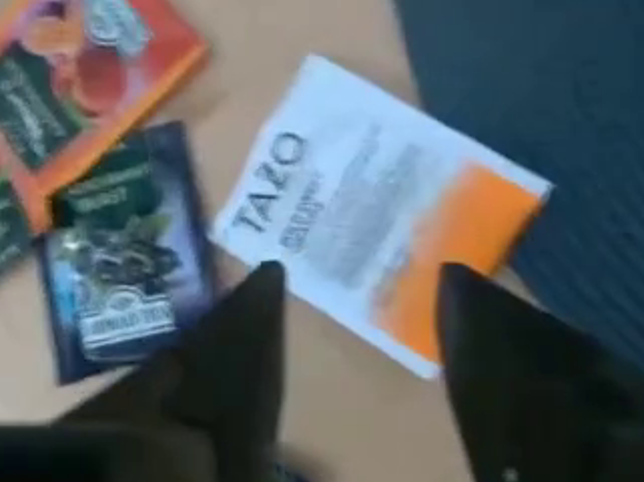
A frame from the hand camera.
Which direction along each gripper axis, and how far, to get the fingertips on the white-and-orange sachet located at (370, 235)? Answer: 0.3in to the right, then 1.0in down, then 3.2in forward.
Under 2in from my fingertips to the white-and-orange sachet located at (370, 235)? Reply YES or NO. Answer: NO.
